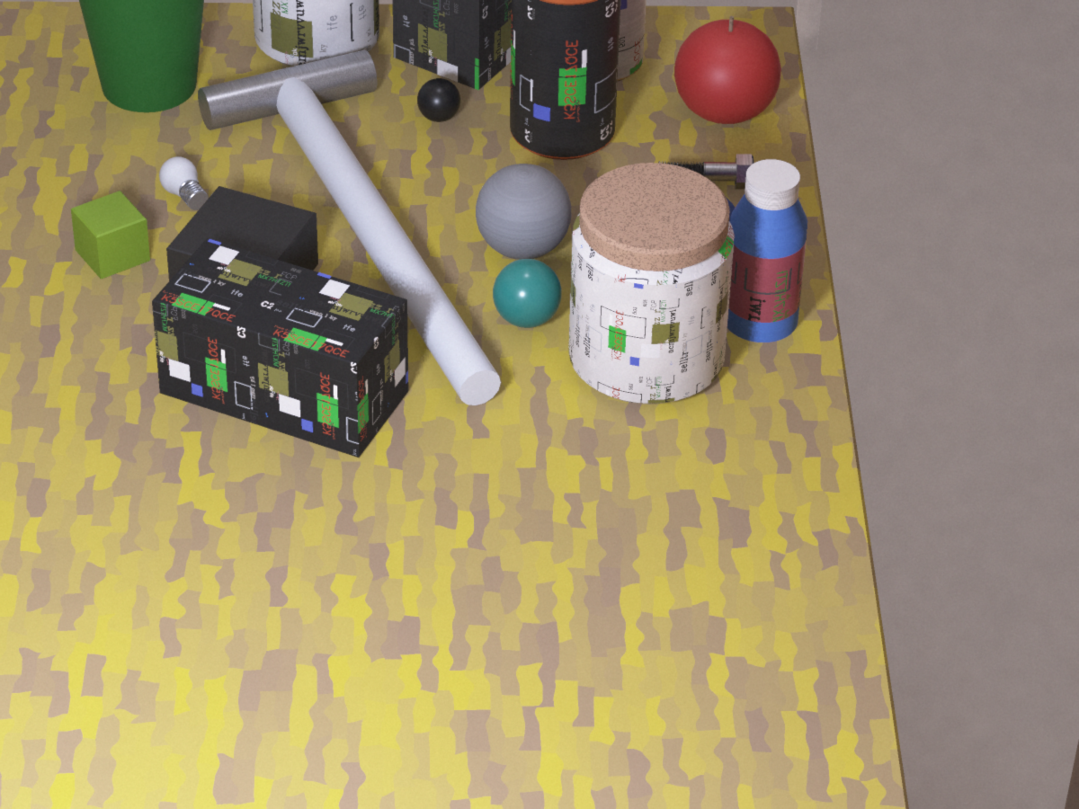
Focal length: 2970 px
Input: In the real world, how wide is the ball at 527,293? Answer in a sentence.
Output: The physical width of the ball at 527,293 comes out to 4 cm.
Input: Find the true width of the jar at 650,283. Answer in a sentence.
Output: The width of the jar at 650,283 is 9 cm.
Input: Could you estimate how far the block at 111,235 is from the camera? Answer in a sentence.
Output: By my estimate, the block at 111,235 is 173 cm from the camera.
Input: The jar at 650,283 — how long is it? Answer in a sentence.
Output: In the real world, the longest dimension of the jar at 650,283 is about 13 cm.
